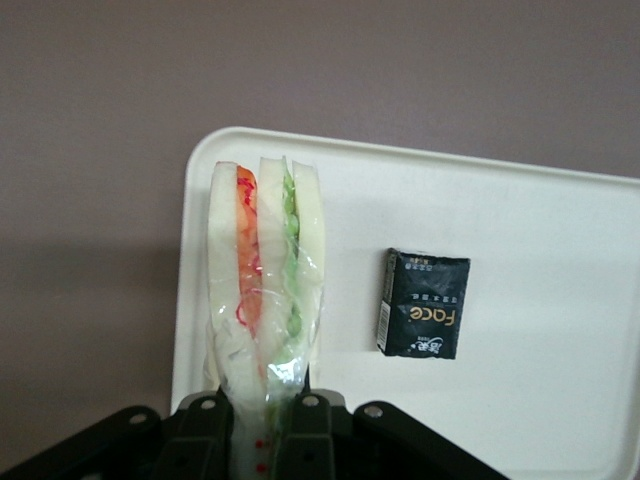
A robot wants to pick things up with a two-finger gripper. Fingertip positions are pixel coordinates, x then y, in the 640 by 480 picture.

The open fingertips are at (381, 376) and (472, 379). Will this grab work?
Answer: No

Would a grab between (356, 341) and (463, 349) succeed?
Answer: Yes

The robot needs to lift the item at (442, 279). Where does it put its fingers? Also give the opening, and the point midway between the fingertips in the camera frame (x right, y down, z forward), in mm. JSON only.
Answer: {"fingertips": [[368, 296], [465, 306]], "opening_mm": 76, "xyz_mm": [71, 42, 290]}

